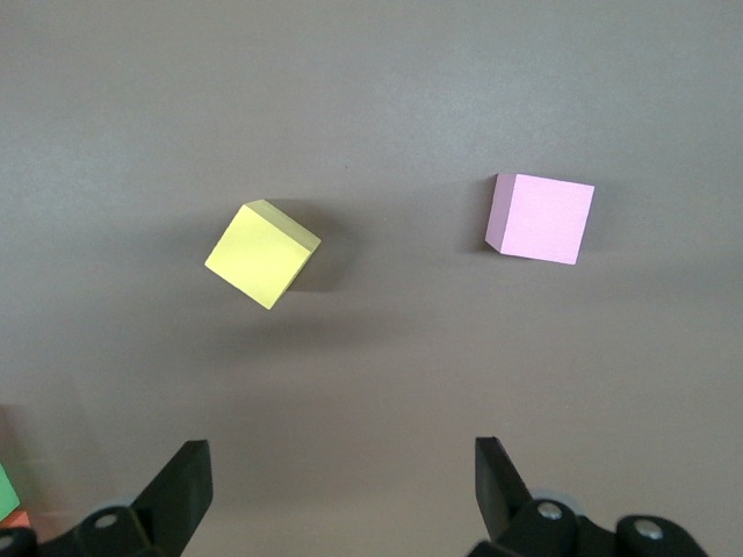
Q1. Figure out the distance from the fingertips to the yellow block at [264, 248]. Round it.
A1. 22 cm, roughly.

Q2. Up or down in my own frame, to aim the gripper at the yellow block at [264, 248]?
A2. You'd move up.

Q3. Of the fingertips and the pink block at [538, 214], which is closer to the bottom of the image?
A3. The fingertips are nearer the bottom of the image than the pink block at [538, 214].

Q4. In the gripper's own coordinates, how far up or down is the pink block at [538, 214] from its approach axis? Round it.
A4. A correction of 9 cm up.

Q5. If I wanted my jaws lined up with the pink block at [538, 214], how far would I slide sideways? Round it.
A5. 13 cm to the right, roughly.

